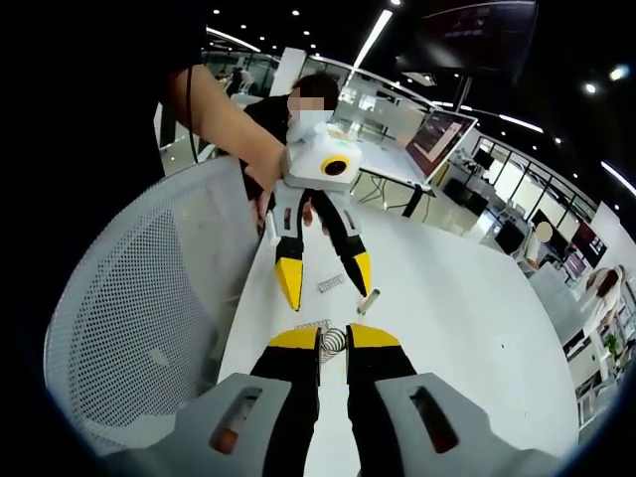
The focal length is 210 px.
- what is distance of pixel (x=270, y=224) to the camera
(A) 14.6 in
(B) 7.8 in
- B
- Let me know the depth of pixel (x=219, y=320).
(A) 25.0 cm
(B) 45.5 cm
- A
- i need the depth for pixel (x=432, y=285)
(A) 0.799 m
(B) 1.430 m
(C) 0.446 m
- C
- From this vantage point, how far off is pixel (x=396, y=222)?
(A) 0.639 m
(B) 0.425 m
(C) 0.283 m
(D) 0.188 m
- A
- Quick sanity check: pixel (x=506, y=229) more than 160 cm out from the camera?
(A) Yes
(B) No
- A
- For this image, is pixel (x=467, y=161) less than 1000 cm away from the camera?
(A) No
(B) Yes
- B
